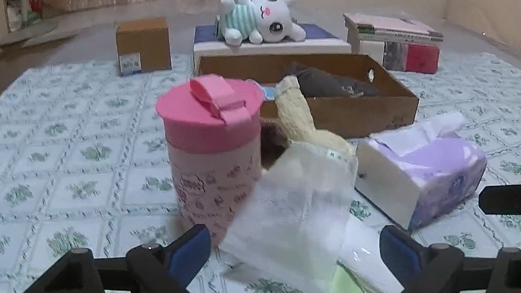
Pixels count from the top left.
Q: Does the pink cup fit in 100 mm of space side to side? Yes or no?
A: yes
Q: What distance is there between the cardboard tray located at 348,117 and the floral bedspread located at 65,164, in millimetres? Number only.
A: 406
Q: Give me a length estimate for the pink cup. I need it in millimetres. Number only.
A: 120
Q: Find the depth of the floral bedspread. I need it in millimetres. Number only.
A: 365
